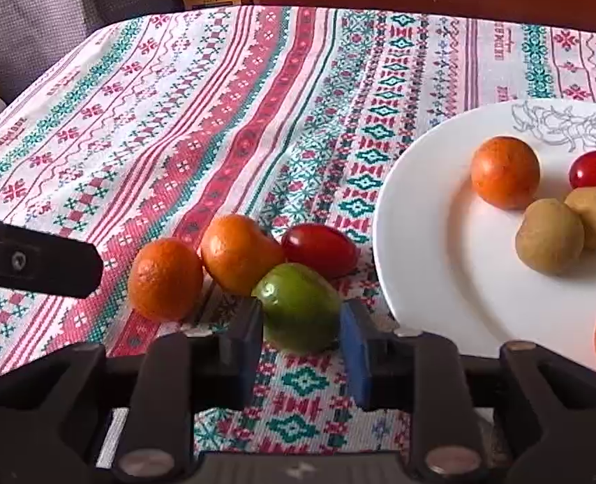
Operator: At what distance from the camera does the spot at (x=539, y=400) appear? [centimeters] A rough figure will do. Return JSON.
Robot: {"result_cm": 7}
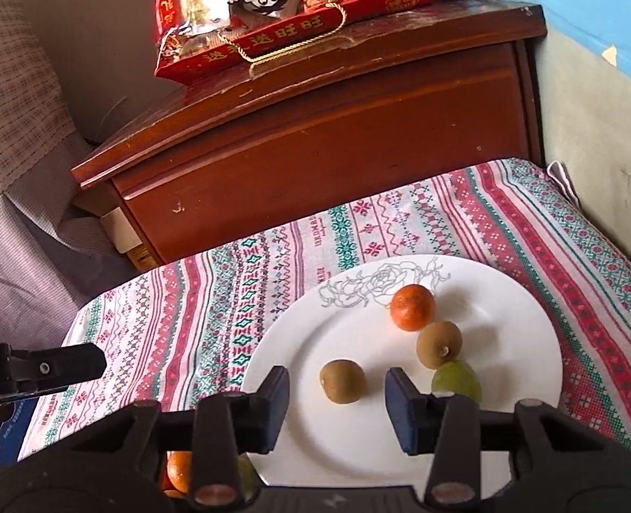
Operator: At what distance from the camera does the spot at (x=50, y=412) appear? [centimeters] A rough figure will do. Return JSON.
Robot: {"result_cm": 34}
